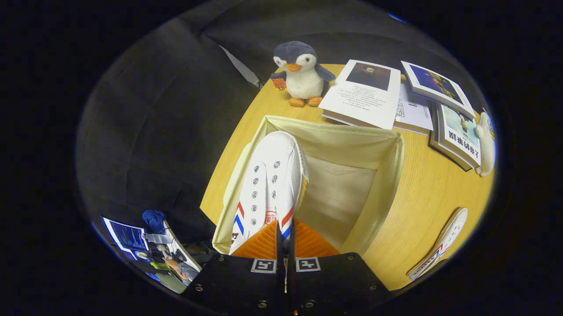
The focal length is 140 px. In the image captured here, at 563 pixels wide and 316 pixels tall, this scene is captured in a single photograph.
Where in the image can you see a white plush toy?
(485, 140)

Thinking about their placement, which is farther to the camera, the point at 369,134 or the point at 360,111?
the point at 360,111

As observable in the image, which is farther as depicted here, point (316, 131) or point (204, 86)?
point (204, 86)

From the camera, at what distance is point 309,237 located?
101 mm

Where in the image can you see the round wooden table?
(422, 206)

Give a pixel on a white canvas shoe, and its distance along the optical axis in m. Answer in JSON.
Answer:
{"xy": [271, 184], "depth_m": 0.147}

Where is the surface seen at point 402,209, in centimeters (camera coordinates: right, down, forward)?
(24.7, 11.2, 21.8)

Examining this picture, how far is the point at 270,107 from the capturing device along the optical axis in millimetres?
487

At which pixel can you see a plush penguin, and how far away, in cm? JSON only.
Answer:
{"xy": [301, 72], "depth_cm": 29.0}

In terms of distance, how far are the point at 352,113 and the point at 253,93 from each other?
0.875m

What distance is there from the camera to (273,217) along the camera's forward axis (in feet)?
0.438

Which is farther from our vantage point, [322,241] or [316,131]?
[316,131]

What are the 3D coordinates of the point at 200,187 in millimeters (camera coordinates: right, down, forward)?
(-585, 184, 851)

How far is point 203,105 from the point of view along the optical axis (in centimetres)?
68.0

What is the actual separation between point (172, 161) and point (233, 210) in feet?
2.447

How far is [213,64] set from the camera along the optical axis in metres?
0.570

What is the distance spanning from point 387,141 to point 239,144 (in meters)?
0.435

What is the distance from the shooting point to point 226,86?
0.725m

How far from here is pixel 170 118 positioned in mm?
558

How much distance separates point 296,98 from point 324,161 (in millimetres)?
246

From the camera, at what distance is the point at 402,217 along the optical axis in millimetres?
211

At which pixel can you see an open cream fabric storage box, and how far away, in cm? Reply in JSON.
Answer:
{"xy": [387, 176], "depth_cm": 15.7}
